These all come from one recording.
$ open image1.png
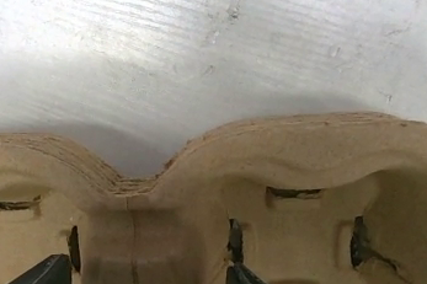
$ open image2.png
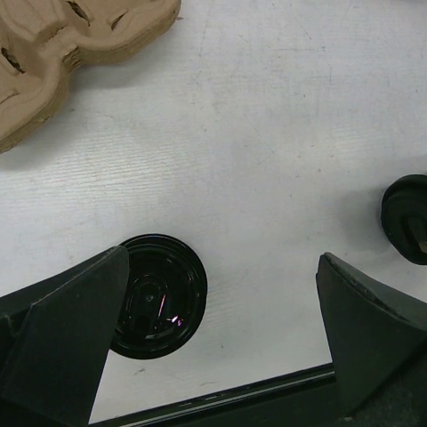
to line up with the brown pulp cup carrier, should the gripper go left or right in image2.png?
Left
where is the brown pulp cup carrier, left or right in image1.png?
Right
